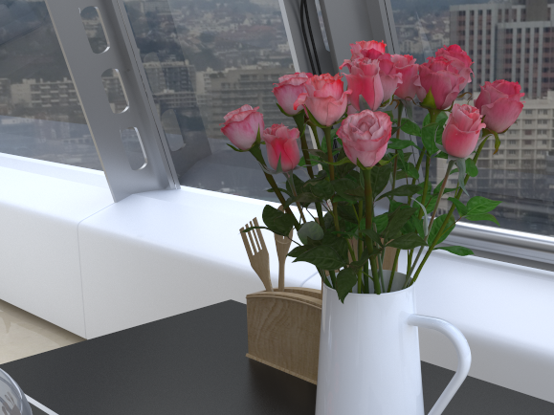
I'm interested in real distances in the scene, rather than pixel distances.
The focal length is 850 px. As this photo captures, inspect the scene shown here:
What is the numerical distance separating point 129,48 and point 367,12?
5.13 feet

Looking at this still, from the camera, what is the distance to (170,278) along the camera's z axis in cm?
350

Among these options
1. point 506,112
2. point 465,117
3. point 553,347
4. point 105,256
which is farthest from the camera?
point 105,256

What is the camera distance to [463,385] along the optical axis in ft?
4.82

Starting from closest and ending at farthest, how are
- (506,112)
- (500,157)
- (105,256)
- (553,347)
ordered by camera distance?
(506,112), (553,347), (500,157), (105,256)

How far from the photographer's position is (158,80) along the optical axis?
157 inches

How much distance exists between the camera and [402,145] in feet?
3.37

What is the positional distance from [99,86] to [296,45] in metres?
1.55

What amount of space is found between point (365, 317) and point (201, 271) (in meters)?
2.31

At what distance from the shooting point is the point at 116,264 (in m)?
3.82

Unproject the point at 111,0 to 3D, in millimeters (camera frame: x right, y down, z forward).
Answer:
(-759, -951, 3937)

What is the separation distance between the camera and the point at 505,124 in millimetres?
1035

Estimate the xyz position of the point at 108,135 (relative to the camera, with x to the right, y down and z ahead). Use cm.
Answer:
(-80, -34, 408)

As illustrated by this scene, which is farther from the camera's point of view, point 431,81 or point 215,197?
point 215,197

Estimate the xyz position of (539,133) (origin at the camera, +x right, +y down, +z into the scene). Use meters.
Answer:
(0.80, -0.23, 2.57)

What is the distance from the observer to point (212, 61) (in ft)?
11.9

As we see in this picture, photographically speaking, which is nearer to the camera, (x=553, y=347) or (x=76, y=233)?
(x=553, y=347)

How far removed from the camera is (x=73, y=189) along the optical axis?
14.8 feet

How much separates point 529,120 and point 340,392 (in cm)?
172

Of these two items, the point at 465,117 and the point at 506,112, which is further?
the point at 506,112

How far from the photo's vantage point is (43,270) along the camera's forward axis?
4.38 metres

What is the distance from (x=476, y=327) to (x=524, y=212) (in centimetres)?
53

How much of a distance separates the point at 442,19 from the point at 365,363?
1.82 metres
